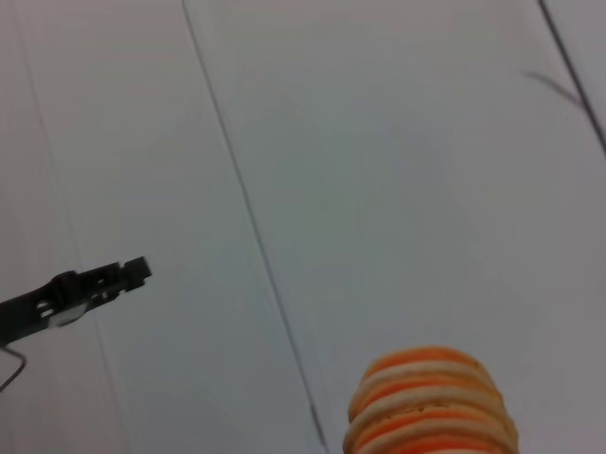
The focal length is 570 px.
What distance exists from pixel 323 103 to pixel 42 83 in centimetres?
27.2

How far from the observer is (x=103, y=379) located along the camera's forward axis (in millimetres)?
493

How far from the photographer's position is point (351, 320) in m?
0.472

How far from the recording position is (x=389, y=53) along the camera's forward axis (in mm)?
490

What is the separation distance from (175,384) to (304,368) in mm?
110

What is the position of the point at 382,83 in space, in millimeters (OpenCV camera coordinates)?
(62, -123, 488)

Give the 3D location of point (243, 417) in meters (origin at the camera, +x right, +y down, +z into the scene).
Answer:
(-0.054, 0.155, 0.471)

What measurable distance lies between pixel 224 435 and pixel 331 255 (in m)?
0.170

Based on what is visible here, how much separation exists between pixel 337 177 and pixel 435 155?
0.271 ft

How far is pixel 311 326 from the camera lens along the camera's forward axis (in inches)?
18.72

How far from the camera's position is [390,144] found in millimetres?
482

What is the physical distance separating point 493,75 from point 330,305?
0.232 metres

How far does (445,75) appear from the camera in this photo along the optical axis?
48.0 centimetres

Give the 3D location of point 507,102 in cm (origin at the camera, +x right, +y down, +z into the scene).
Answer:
(16.1, -10.2, 46.8)

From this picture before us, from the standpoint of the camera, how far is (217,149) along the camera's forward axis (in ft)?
1.664

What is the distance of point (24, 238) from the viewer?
526mm

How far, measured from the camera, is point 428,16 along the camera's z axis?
48.6cm

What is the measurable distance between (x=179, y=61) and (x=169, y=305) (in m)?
0.220
